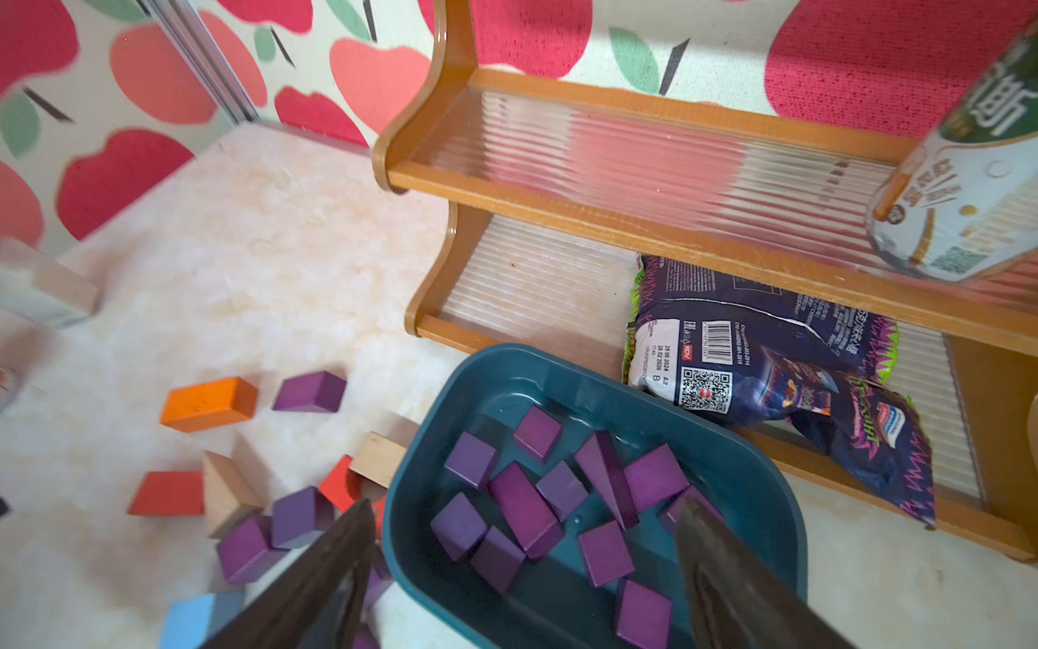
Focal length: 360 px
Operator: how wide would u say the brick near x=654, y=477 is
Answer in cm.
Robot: 3.9 cm
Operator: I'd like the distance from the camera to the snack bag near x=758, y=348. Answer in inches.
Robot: 10.2 in
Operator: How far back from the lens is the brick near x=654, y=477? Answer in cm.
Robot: 26.7 cm
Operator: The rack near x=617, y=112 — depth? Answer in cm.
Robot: 29.0 cm
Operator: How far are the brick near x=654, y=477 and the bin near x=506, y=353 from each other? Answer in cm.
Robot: 13.9 cm
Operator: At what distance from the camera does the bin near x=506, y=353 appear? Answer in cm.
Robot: 28.8 cm
